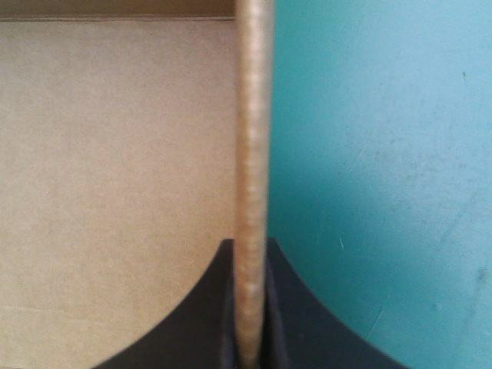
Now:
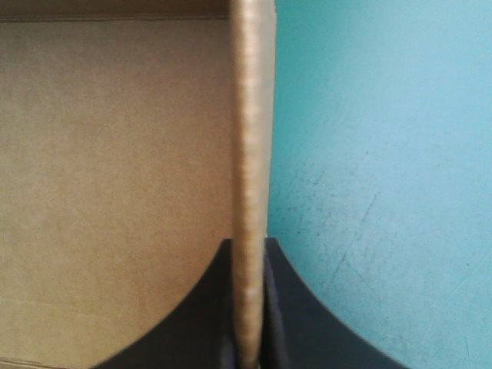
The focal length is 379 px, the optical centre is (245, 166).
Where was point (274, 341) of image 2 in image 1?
on the gripper
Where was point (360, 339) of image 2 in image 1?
on the gripper
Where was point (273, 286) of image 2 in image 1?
on the gripper
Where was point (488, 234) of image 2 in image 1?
[353, 144]
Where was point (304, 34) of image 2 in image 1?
out of view
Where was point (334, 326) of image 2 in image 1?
on the gripper
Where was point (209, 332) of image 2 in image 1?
on the gripper
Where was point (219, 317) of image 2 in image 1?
on the gripper
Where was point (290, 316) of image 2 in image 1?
on the gripper
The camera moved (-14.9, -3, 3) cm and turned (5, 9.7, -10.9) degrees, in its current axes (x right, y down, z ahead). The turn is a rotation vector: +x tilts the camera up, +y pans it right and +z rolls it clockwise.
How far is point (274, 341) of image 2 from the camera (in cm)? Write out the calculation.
Same point in image 1: it moves with the camera, so can't triangulate
Estimated depth ≈ 6.7 cm
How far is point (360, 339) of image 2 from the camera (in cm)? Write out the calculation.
Same point in image 1: it moves with the camera, so can't triangulate
Estimated depth ≈ 7.0 cm
